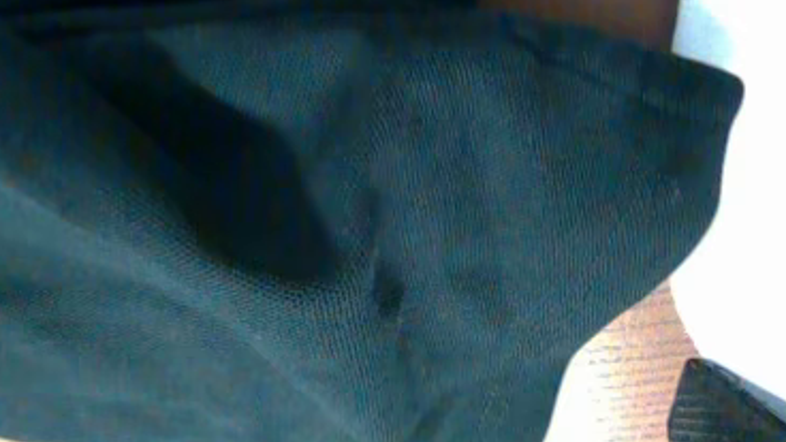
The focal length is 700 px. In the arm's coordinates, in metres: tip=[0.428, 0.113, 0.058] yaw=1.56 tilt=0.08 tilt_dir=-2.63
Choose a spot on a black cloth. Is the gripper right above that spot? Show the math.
Black cloth: at (276, 195)
Spot straight below the gripper: (334, 306)
Offset right in the picture: about -0.011 m
Offset up in the picture: about 0.017 m
Picture right, in the arm's axes = (cos(yaw), sin(yaw)) = (cos(1.56), sin(1.56)) = (0.011, 1.000)
Picture up, in the arm's axes = (-sin(yaw), cos(yaw)) = (-1.000, 0.011)
Move = offset right * picture right + offset up * picture up = -0.011 * (0.011, 1.000) + 0.017 * (-1.000, 0.011) = (-0.017, -0.011) m
Goal = tip + move = (0.428, 0.113) + (-0.017, -0.011) = (0.411, 0.102) m
Length of the move = sqrt((-0.017)^2 + (-0.011)^2) = 0.02025 m
Lined up (within 0.02 m)? 0.02025 >= 0.02, so no
